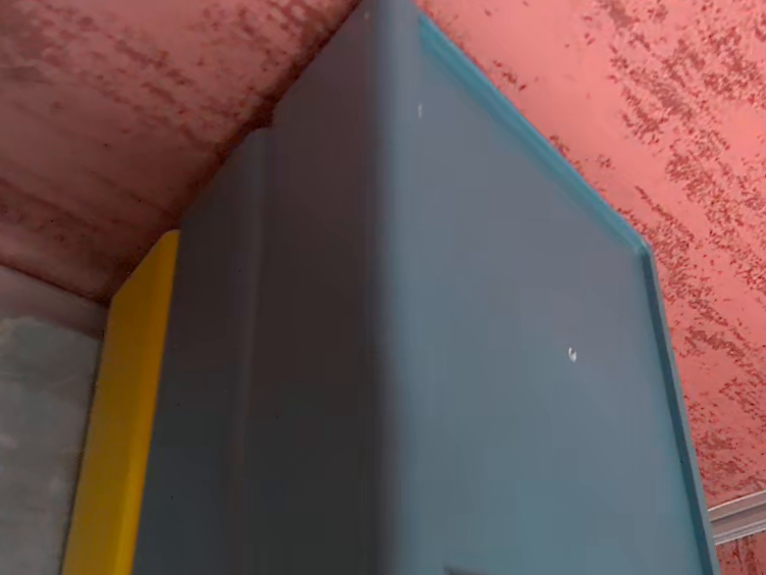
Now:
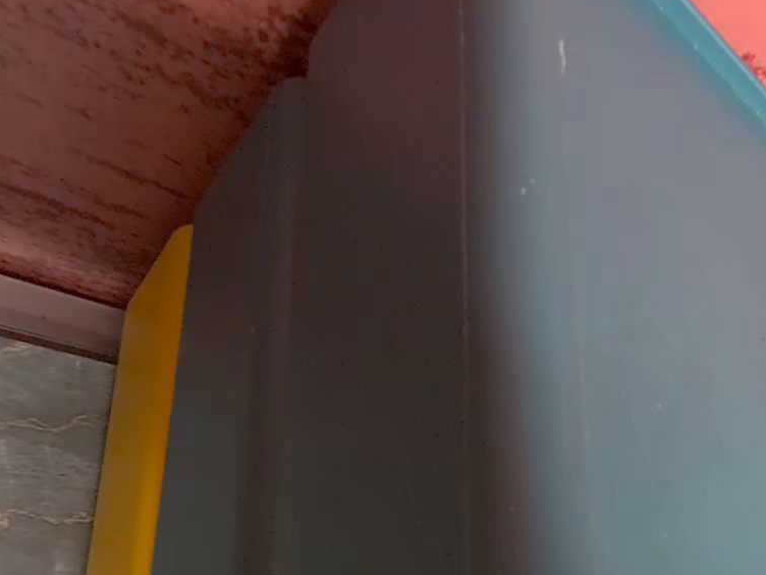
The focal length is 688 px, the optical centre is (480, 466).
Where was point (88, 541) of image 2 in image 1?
[76, 467]
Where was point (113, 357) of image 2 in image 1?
[99, 333]
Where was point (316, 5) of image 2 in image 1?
[278, 86]
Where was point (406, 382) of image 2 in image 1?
[337, 271]
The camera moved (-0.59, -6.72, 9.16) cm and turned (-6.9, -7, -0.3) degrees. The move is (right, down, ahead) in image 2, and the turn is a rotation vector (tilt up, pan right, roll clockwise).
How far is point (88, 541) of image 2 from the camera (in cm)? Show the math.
In image 1: (76, 467)
Lens distortion: small
With the camera's turn undone = (76, 467) rotated by (6.9, 7, 0.3) degrees = (180, 384)
Disparity in y = 384 - 541 = -157 px
Pixels from centre = 384 - 466 = -82 px
Depth = (focal length * move down - pixels from centre * move ahead) / disparity = (688 * (-6.72) - (-82) * 9.16) / (-157) = (-4623.36 - (-751.12)) / (-157) = -3872.24 / (-157) = 24.7 cm
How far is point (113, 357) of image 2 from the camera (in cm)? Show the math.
In image 1: (99, 333)
Lens distortion: small, but non-square pixels can throw off triangulation
Depth ≈ 27.9 cm
